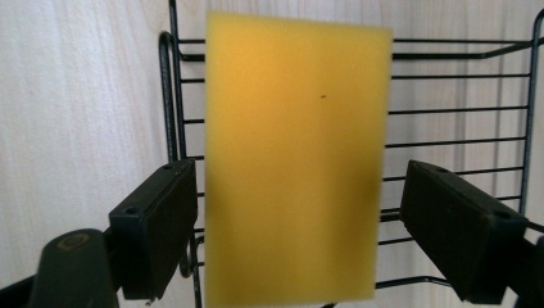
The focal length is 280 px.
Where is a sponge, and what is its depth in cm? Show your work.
Position in the image: (295, 159)
Opposite edges: (205, 159), (381, 159)
Apparent size = 381 - 205 = 176 px
True size ≈ 6.8 cm
Depth = focal length * true size / apparent size = 280 * 6.8 / 176 = 10.8 cm
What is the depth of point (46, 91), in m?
0.149
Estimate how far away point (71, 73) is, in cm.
15.0
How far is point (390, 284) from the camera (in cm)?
19.9
